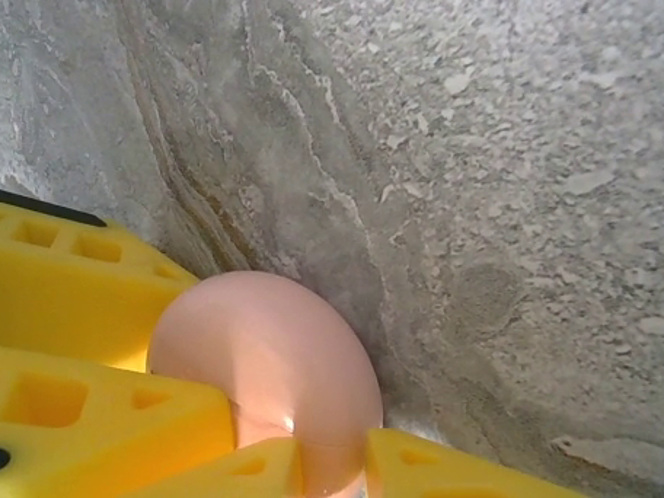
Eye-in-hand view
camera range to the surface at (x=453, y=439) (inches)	3.8
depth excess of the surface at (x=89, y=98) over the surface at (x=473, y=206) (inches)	2.2
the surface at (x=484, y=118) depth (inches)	3.2
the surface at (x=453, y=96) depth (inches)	3.3
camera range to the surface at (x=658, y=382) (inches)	3.0
